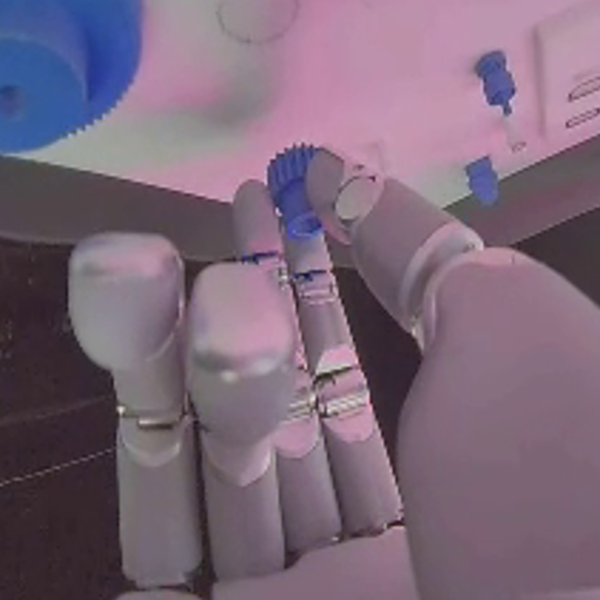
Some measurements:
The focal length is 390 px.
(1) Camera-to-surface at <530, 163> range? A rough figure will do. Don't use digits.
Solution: Twenty-seven centimetres.
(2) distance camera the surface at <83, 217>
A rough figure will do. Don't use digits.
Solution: Eighteen centimetres.
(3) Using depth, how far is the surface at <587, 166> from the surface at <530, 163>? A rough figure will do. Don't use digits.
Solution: Eleven centimetres.
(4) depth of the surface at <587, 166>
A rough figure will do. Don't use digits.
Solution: Thirty-one centimetres.
